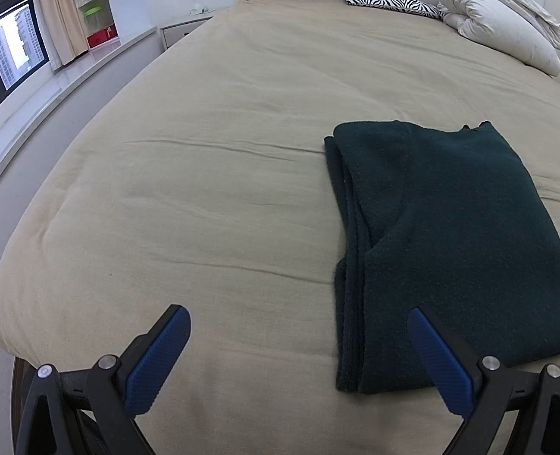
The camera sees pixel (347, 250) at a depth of 19.7 centimeters.
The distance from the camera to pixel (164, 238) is 22.5 centimeters.
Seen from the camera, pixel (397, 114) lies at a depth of 33.0 centimeters.
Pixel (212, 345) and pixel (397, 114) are 36.8 centimeters apart.
